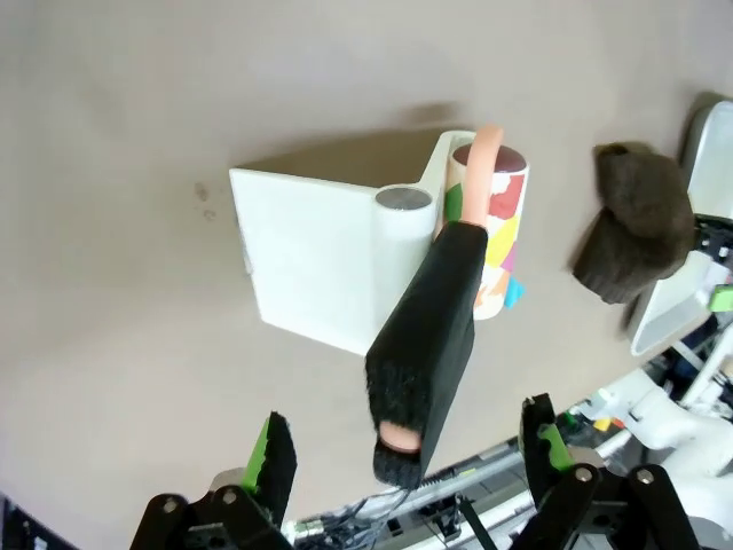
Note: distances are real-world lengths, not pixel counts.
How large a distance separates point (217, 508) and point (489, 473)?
0.977 meters

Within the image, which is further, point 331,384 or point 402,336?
point 331,384

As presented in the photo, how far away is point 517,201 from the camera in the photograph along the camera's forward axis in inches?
8.24

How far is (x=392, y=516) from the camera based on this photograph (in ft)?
2.897

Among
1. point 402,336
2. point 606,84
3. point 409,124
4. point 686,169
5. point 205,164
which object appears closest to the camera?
point 402,336

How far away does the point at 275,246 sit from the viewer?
216 millimetres

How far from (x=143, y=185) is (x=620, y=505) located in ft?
0.769

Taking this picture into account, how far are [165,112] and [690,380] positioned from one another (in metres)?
2.720

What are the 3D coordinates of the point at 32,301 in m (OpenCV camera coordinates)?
(-0.203, 0.013, 0.193)

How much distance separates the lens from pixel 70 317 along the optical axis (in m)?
0.210

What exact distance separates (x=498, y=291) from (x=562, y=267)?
0.147m

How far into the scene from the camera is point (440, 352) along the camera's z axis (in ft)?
0.384

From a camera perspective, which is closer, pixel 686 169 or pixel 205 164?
pixel 205 164

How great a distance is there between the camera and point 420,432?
0.126m

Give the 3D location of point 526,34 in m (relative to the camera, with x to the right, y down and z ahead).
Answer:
(0.099, -0.153, 0.214)

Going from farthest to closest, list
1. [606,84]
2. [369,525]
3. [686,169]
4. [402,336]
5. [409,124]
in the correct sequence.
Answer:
[369,525]
[686,169]
[606,84]
[409,124]
[402,336]

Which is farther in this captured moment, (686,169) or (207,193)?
(686,169)

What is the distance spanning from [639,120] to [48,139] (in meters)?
0.426

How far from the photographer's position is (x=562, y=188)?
30.0cm

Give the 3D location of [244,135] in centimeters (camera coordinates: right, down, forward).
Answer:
(-6.2, -7.4, 19.6)

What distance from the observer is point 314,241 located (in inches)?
7.91

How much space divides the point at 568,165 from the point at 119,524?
56.7cm

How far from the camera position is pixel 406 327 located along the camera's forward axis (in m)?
0.122
